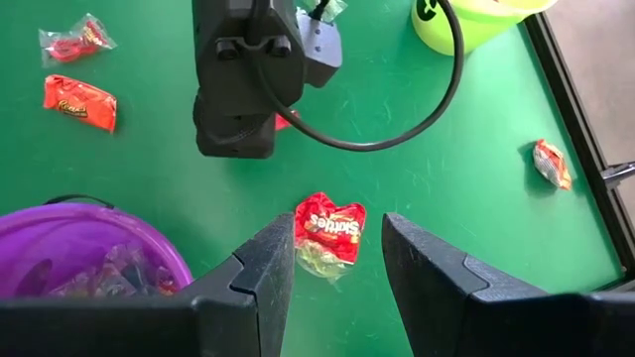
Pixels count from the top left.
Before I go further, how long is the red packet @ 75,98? 7.4 centimetres
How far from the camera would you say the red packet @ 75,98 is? 33.0 centimetres
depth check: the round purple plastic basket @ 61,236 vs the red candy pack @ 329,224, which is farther The red candy pack
